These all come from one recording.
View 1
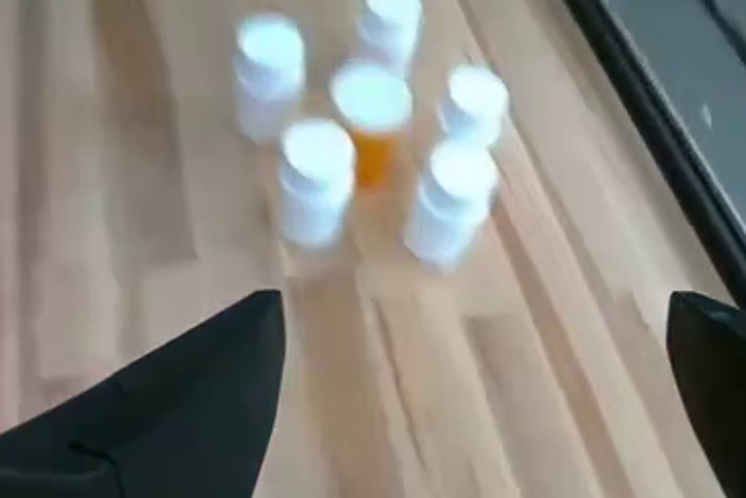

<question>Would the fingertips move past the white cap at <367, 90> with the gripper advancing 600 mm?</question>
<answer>Yes.</answer>
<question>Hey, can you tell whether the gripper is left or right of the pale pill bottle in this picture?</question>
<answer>Right.</answer>
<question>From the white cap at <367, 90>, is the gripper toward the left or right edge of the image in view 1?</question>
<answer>Right.</answer>
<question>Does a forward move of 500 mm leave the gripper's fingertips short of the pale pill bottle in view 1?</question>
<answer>No.</answer>
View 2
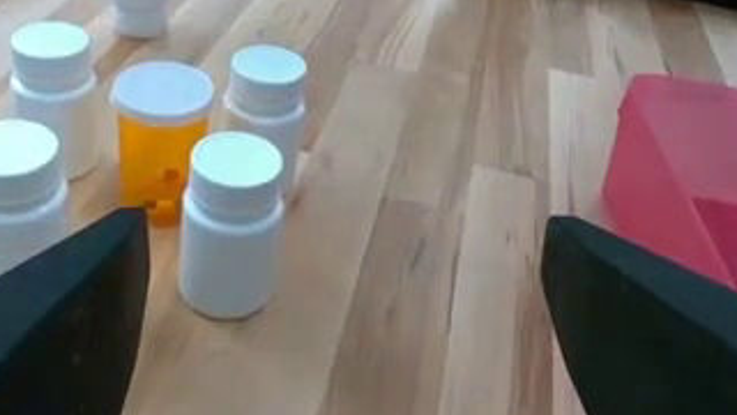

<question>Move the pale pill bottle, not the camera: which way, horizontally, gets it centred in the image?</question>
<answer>Right.</answer>
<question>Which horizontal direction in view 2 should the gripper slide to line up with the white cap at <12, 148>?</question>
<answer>Left.</answer>
